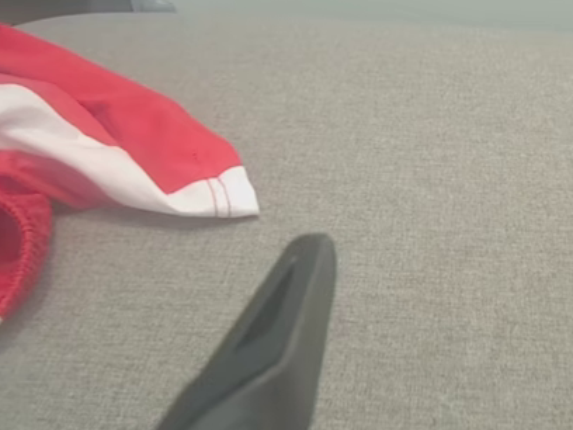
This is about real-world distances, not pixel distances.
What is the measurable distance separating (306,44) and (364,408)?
277 mm

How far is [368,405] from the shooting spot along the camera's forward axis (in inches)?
8.96

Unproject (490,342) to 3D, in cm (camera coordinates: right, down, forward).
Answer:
(7.1, 4.6, 23.7)

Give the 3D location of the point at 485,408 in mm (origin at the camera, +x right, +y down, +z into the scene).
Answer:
(63, 64, 219)

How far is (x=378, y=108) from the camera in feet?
1.200

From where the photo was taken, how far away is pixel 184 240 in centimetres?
29.8

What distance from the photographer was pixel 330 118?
36.0 centimetres

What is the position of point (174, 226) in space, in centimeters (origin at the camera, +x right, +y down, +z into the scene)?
(-4.3, 0.5, 30.6)

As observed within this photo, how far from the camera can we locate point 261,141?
350 millimetres

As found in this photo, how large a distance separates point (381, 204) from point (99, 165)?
4.41 inches

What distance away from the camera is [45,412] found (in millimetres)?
248

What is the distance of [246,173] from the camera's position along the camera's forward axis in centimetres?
32.9

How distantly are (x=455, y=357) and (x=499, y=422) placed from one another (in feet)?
0.091

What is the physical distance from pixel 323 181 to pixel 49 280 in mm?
112

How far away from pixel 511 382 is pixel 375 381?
4.6cm

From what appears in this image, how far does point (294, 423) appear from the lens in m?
0.085

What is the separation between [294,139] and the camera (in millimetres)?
347

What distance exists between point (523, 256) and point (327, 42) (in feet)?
0.748
